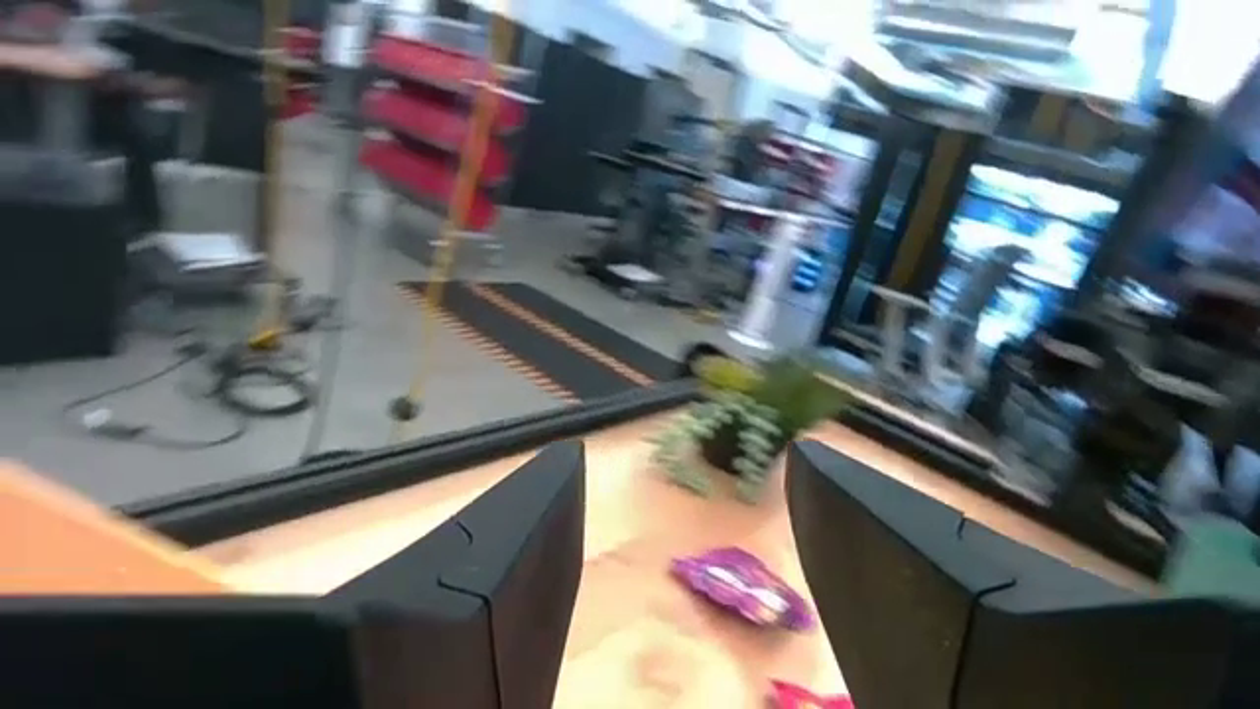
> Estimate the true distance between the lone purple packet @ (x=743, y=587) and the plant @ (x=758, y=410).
roughly 17.3 cm
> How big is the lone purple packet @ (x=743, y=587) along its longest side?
roughly 8.4 cm
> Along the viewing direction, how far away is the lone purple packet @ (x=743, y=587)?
roughly 36.8 cm
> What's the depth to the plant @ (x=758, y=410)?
roughly 51.0 cm
